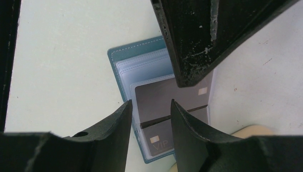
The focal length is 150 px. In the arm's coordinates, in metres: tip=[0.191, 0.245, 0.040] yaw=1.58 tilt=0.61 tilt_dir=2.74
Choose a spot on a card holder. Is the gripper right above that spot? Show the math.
Card holder: at (137, 59)
Going straight down, the gripper lands at: (147, 97)
Error right in the image ≈ -0.009 m
Error up in the image ≈ 0.040 m
Image right, in the arm's axes = (cos(yaw), sin(yaw)) = (cos(1.58), sin(1.58)) = (-0.009, 1.000)
Image up, in the arm's axes = (-sin(yaw), cos(yaw)) = (-1.000, -0.009)
Move = error right · image right + error up · image up = -0.009 · (-0.009, 1.000) + 0.040 · (-1.000, -0.009) = (-0.040, -0.009) m
Goal = tip + move = (0.191, 0.245) + (-0.040, -0.009) = (0.151, 0.236) m
Distance to move = √((-0.040)² + (-0.009)²) = 0.041 m
Lined up (within 0.02 m)? 0.041 ≥ 0.02, so no
